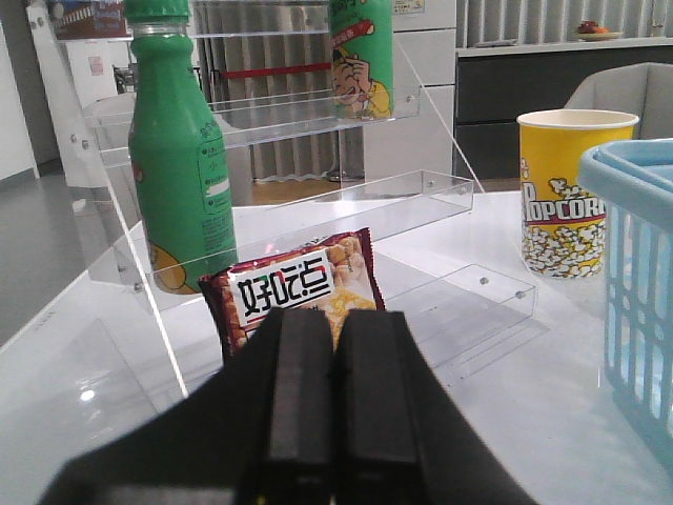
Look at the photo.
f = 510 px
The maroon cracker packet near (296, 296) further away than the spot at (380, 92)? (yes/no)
no
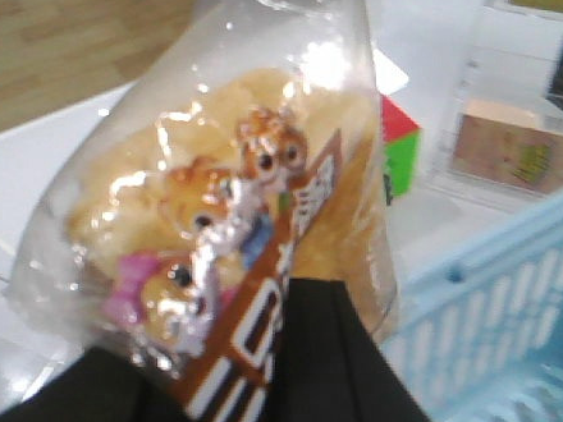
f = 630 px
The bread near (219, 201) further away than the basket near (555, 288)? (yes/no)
no
